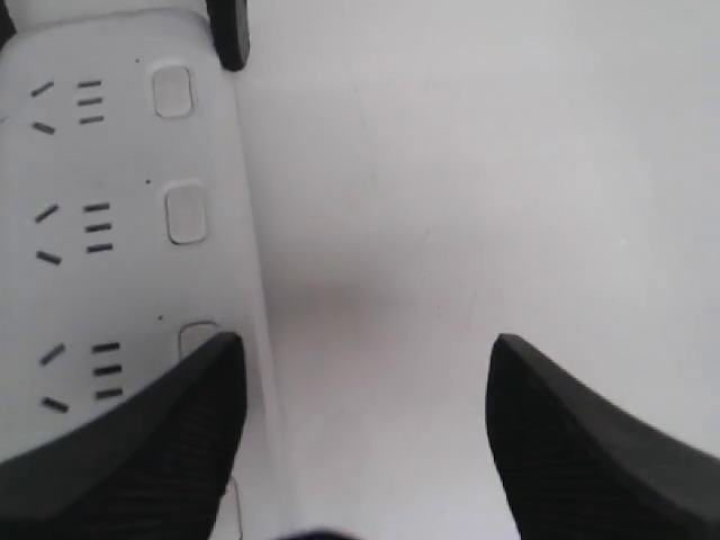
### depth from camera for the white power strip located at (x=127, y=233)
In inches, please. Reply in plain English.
The white power strip located at (x=127, y=233) appears at a camera distance of 6.4 in.

